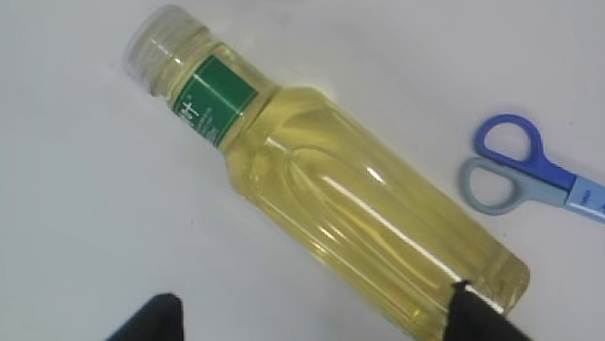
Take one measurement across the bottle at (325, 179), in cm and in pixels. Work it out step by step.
True size ≈ 18.1 cm
Opposite edges: (142, 25), (451, 285)
Size in the image = sqrt((451 - 142)^2 + (285 - 25)^2) = 404 px
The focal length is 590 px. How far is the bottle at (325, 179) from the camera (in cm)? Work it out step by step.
Depth = focal length * true size / size in the image = 590 * 18.1 / 404 = 26.4 cm
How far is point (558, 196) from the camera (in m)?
0.31
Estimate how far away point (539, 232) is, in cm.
31.6
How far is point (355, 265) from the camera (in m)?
0.26
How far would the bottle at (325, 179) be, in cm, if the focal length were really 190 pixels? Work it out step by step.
Depth = focal length * true size / size in the image = 190 * 18.1 / 404 = 8.5 cm
